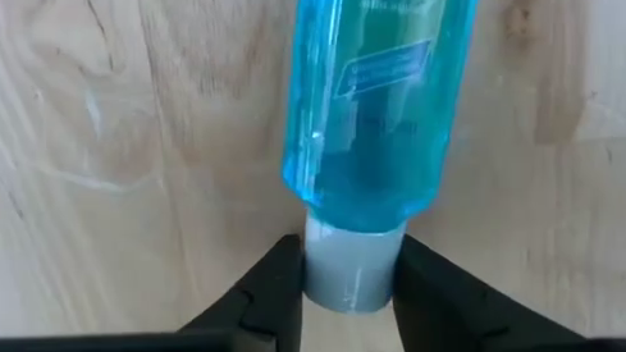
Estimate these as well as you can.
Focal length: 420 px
**How far into the scene is the grey cap @ 352,268, counting from the camera?
a) 0.049 m
b) 0.087 m**
b

**Which is nearer in depth, the point at 152,250 or the point at 364,59?
a) the point at 364,59
b) the point at 152,250**
a

**I want to know how far the point at 260,228 is from the camera.
a) 0.105 m
b) 0.051 m**
a

